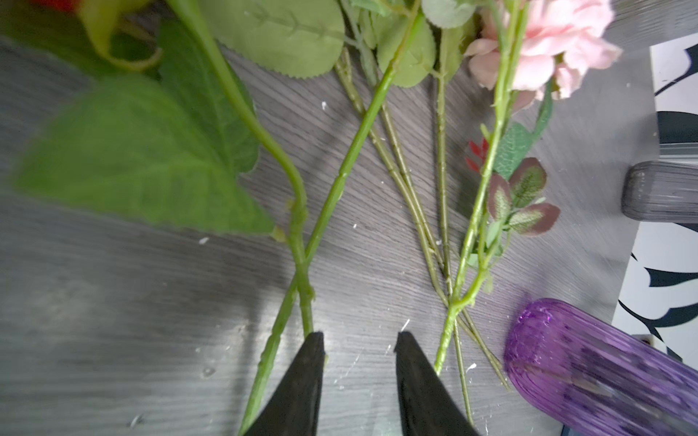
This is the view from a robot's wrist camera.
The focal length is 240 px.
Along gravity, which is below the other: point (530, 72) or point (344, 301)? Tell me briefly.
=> The one that's lower is point (344, 301).
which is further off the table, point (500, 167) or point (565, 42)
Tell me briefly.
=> The one that's higher is point (565, 42).
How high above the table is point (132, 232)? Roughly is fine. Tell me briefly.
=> Measured up from the table, point (132, 232) is at 0 cm.
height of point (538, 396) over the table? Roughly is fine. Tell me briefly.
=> Point (538, 396) is 3 cm above the table.
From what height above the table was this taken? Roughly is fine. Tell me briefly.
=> The lens's height over the table is 11 cm.
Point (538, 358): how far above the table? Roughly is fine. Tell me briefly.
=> Point (538, 358) is 3 cm above the table.
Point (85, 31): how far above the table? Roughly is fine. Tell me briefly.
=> Measured up from the table, point (85, 31) is at 3 cm.
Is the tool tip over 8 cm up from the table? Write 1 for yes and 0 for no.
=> 0.
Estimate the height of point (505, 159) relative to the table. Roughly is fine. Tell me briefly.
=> Measured up from the table, point (505, 159) is at 3 cm.
